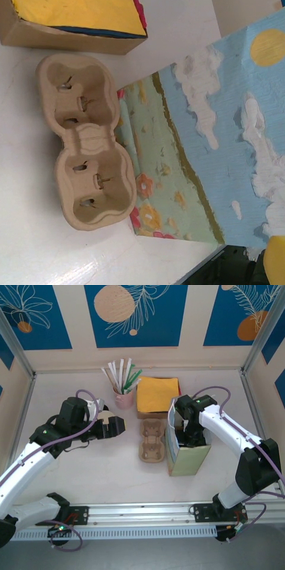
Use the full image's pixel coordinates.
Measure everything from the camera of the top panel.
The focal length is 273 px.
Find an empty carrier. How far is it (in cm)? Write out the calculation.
Pixel: (85, 143)
Endpoints: (71, 55), (105, 226)
Apparent size = √((105 − 71)² + (226 − 55)²) = 174 px
Physical size ≈ 20.9 cm
Distance from the camera = focal length × physical size / apparent size = 273 × 20.9 / 174 = 32.8 cm
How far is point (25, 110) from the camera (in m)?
0.33
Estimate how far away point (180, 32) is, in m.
0.57
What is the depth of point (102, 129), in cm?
34.4
